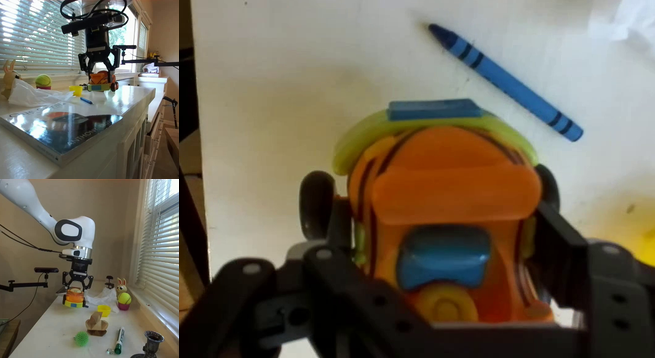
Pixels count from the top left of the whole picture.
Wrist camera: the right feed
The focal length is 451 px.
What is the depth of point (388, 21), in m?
0.194
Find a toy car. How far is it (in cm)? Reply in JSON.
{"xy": [454, 197], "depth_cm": 13.8}
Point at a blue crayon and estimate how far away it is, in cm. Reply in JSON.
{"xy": [509, 84], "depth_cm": 19.8}
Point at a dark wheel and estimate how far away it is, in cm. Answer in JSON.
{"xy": [317, 205], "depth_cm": 16.7}
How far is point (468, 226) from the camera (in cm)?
14.6
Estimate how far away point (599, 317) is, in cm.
8.9
